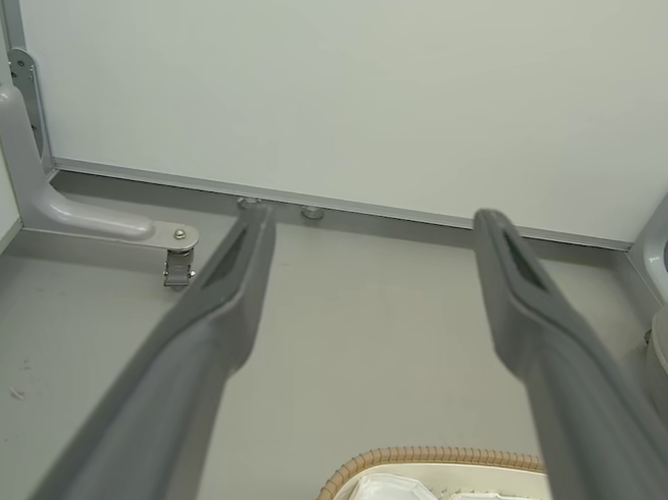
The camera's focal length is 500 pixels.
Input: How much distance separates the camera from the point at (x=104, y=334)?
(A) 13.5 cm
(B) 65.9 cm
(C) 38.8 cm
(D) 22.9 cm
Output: (B)
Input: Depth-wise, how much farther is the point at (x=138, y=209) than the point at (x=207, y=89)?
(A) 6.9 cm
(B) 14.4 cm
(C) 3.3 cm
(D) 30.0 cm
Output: (B)
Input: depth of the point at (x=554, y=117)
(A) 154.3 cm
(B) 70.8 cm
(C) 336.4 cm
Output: (B)
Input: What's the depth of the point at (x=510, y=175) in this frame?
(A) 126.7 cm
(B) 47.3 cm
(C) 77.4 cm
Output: (C)
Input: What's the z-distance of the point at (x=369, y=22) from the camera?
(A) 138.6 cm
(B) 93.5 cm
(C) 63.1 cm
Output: (C)
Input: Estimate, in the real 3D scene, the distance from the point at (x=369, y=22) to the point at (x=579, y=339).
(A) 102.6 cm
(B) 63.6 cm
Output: (B)
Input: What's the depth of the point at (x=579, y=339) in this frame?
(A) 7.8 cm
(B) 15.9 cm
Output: (A)
